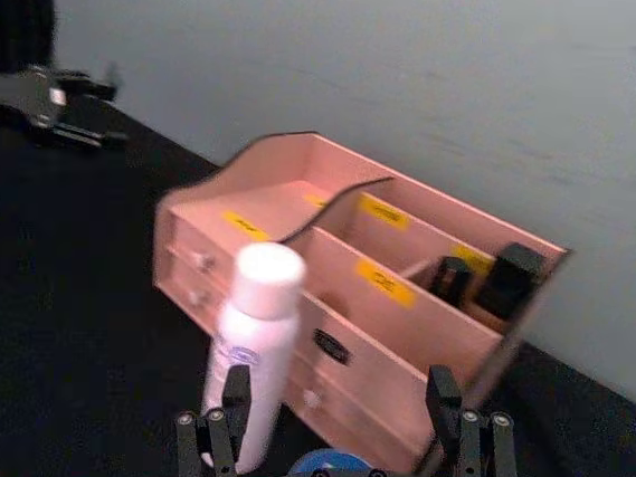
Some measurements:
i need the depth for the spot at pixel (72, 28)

around 86.0 cm

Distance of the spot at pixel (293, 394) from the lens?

around 32.4 cm

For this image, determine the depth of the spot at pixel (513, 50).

around 41.2 cm

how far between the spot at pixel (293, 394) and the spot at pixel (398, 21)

around 39.3 cm

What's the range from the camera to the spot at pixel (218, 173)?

around 40.1 cm

